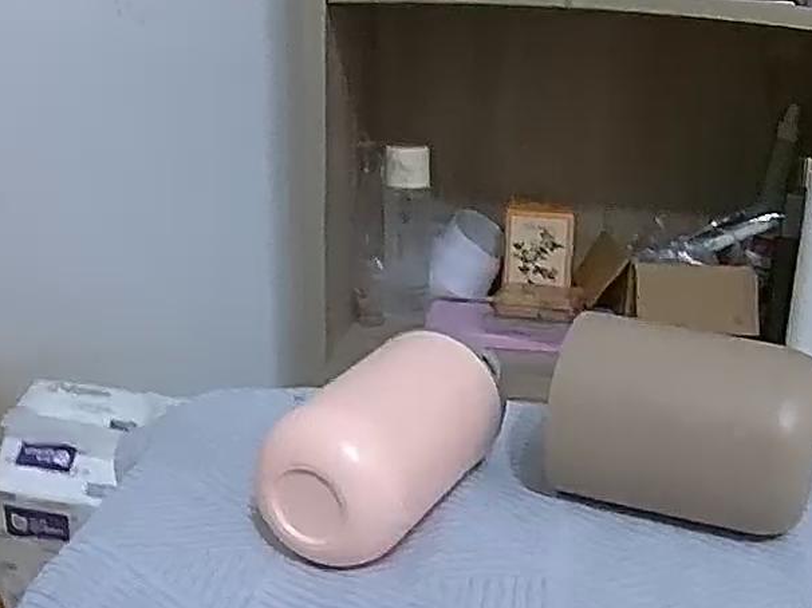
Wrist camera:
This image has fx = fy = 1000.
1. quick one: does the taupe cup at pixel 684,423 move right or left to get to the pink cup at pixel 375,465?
Left.
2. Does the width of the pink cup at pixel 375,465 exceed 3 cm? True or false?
True.
